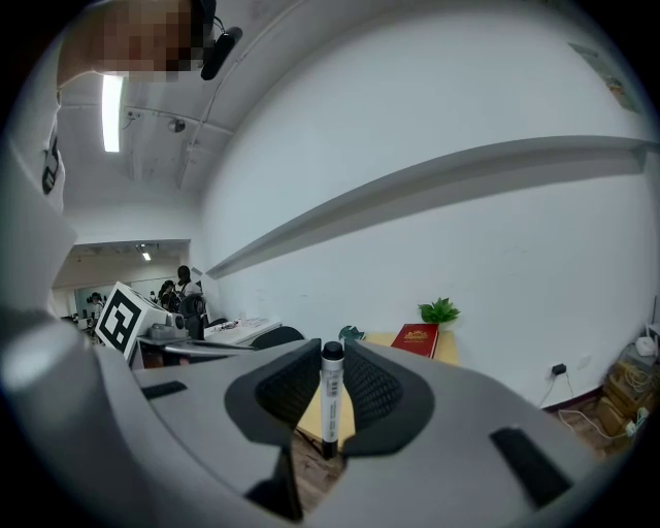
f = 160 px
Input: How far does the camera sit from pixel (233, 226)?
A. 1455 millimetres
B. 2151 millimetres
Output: A
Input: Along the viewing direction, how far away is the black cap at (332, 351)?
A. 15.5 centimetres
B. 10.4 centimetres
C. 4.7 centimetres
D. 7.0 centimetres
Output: B
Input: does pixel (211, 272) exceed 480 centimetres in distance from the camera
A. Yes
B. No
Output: B
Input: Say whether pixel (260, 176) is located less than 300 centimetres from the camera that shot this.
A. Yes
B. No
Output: A
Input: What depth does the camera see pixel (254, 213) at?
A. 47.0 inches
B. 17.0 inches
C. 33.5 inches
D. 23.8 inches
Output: A
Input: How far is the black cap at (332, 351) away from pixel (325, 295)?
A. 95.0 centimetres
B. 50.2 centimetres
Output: A
